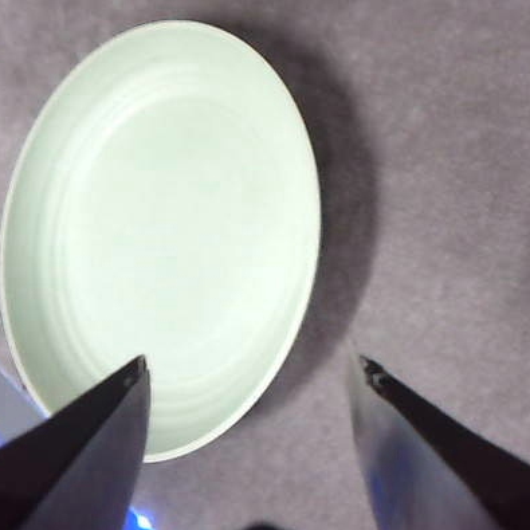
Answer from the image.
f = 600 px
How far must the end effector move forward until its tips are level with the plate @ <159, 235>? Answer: 17.1 cm
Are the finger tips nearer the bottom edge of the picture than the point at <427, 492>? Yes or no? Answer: no
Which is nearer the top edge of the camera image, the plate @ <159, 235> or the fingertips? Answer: the plate @ <159, 235>
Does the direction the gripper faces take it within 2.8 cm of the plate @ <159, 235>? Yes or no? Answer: no
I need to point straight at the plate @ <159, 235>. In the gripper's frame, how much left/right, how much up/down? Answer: 4.6 cm to the left / 2.8 cm down
